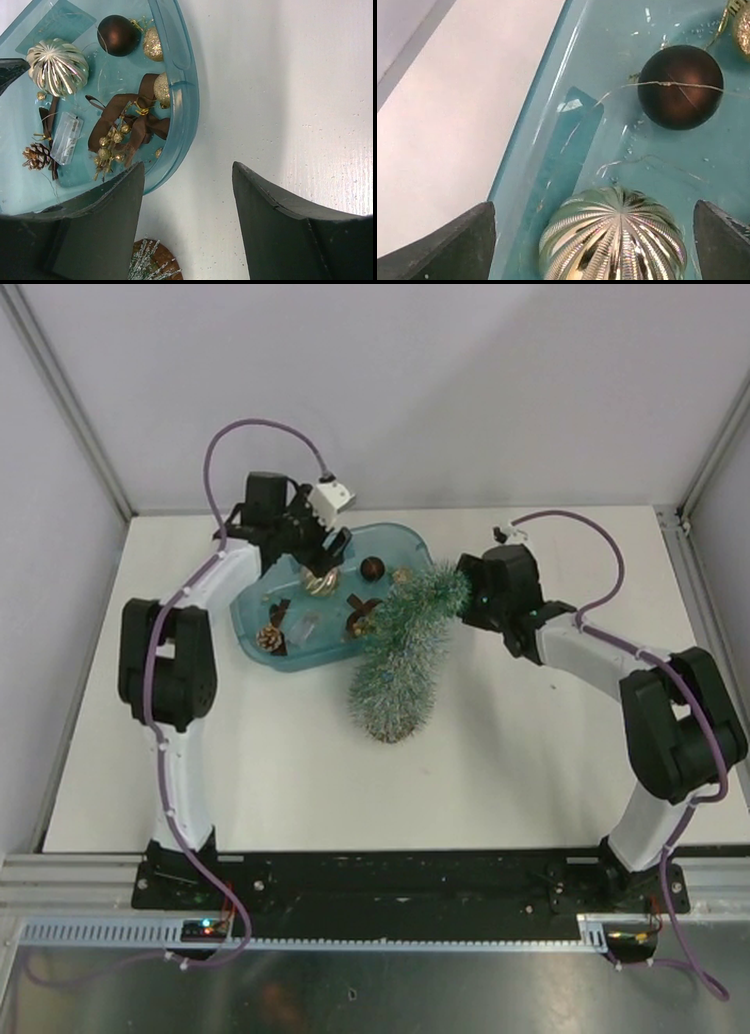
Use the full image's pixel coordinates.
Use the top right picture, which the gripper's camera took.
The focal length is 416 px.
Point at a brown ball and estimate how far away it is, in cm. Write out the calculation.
Position in the image: (680, 86)
Edge pixels: (638, 87), (722, 87)
Apparent span = 722 - 638 = 84 px
Real span ≈ 4.6 cm
Distance = focal length * real span / apparent span = 416 * 4.6 / 84 = 22.8 cm
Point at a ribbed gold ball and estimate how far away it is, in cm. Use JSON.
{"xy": [612, 260], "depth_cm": 18.8}
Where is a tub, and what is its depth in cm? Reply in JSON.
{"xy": [563, 31], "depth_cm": 19.3}
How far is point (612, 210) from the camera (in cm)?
19.9
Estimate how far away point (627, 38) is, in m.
0.23
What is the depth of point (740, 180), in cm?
24.7
